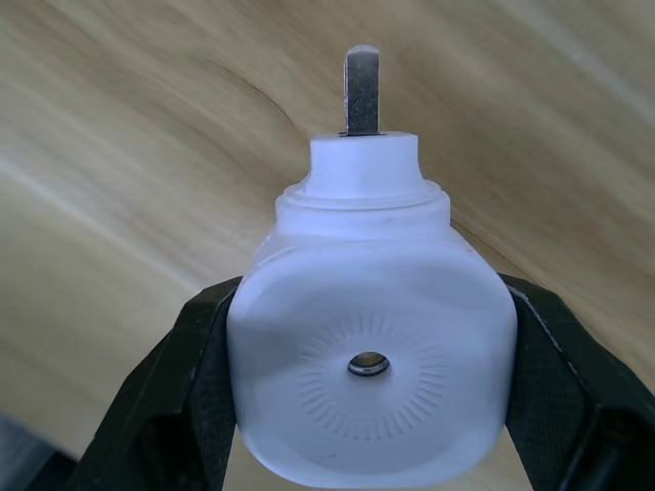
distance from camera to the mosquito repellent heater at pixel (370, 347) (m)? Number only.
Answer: 0.075
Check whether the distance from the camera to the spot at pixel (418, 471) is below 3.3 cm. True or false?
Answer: False.
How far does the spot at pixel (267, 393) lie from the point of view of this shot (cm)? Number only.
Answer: 7.6
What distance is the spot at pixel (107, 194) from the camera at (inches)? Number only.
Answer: 5.9
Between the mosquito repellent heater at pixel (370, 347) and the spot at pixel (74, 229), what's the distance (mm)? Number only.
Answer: 136
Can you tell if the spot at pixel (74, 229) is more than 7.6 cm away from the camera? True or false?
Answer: True.
